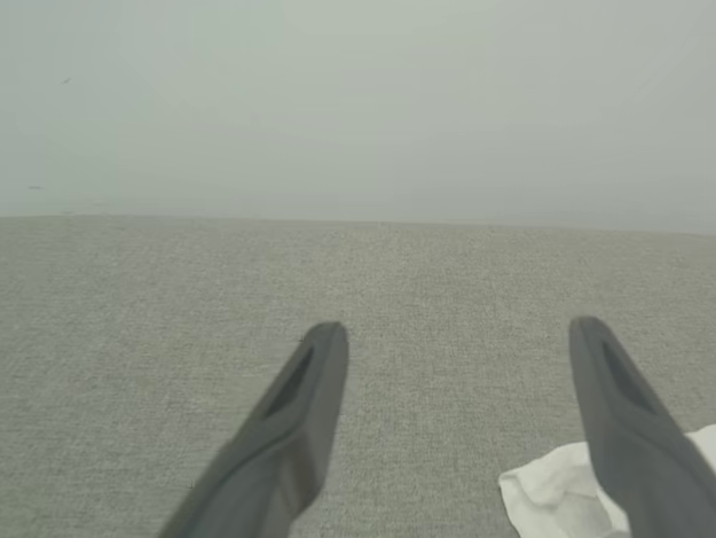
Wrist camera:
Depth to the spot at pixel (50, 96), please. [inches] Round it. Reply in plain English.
The camera is 24 in from the spot at pixel (50, 96).
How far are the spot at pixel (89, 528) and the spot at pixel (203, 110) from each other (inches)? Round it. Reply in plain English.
Roughly 18 in in a straight line.
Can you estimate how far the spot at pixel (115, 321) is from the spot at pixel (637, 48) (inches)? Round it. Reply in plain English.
Somewhere around 19 in.
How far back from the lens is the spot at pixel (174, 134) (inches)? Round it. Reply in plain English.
Its depth is about 24 in.
